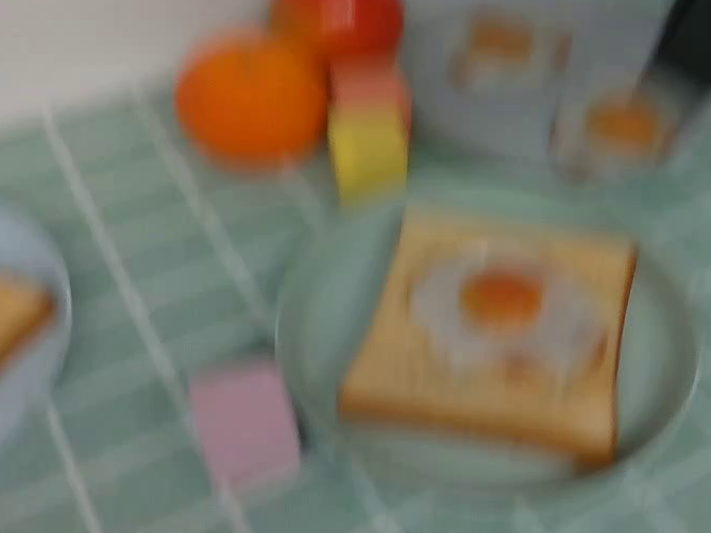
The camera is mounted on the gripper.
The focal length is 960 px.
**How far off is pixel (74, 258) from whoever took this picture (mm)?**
499 millimetres.

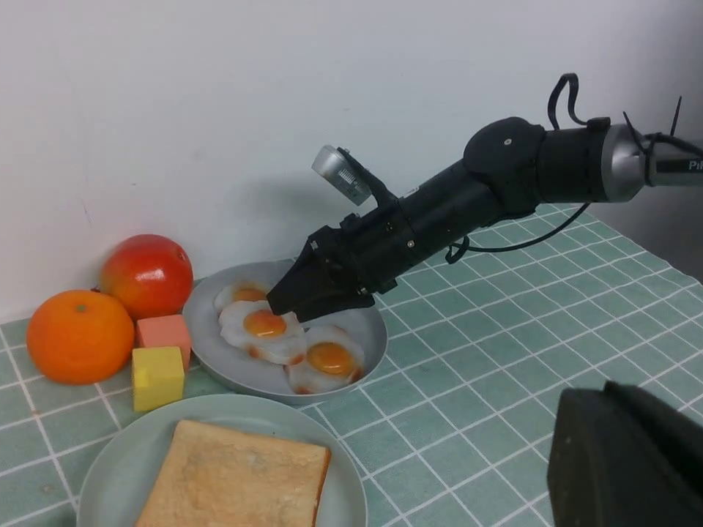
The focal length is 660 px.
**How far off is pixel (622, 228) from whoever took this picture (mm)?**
1149 millimetres.

